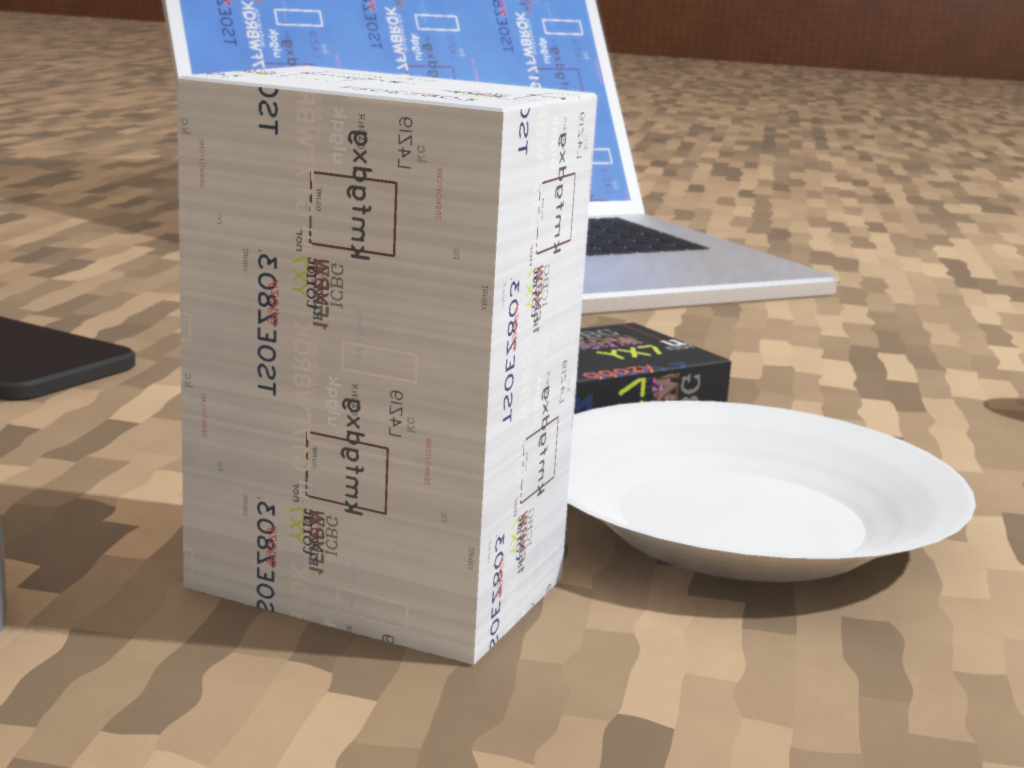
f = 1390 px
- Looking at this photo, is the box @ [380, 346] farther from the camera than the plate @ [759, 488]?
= No.
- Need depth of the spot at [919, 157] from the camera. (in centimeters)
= 156.1
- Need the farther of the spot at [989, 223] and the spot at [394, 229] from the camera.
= spot at [989, 223]
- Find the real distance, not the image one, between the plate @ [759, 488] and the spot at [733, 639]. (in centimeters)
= 11.7
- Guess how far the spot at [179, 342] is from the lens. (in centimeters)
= 66.4
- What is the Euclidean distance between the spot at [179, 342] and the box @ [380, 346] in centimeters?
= 32.7
